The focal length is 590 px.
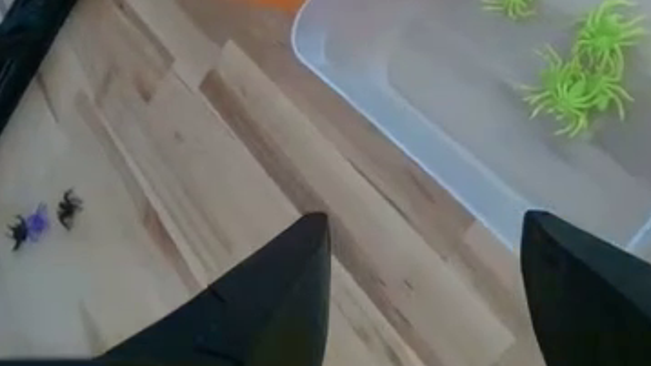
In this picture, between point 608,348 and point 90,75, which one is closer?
point 608,348

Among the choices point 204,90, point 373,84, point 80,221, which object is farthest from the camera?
point 80,221

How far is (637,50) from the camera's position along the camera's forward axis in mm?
244

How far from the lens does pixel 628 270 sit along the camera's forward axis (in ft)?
0.253

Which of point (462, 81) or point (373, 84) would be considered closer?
point (462, 81)

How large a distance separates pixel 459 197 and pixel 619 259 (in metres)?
0.204

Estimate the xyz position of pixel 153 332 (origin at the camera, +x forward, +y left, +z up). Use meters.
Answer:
(0.066, 0.018, -0.016)

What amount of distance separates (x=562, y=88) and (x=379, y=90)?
0.343ft

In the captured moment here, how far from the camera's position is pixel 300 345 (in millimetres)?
81

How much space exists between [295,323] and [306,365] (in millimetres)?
11

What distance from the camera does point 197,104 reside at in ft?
1.415

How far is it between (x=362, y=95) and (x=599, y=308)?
269 mm

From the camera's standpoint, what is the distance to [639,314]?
0.215ft

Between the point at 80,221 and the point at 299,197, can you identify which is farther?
the point at 80,221

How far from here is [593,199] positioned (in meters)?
0.249

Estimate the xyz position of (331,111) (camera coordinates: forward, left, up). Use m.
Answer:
(0.351, -0.005, 0.043)

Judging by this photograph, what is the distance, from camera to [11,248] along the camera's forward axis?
56.6 centimetres

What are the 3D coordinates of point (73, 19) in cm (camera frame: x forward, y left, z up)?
(56.9, 23.7, 15.6)

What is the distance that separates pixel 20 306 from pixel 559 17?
49.3cm

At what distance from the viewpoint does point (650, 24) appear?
9.53 inches

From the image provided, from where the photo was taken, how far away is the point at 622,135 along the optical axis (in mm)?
244

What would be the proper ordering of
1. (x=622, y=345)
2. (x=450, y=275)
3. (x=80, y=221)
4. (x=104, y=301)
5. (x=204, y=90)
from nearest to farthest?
1. (x=622, y=345)
2. (x=450, y=275)
3. (x=204, y=90)
4. (x=104, y=301)
5. (x=80, y=221)
